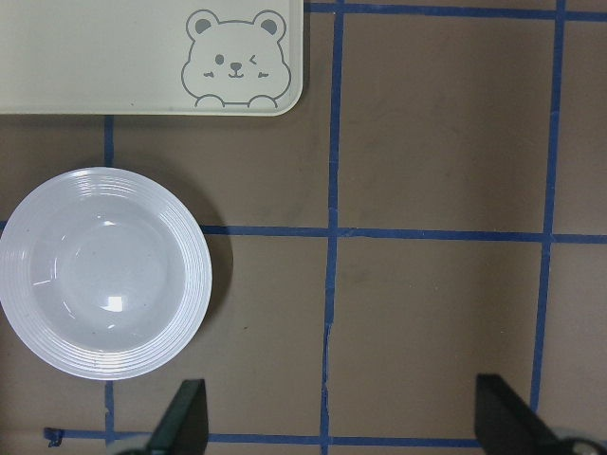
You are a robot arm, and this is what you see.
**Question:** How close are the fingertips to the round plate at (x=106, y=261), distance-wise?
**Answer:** 39.9 cm

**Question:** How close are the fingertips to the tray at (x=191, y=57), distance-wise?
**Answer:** 41.4 cm

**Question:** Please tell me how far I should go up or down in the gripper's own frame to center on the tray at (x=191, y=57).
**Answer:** 20.4 cm up

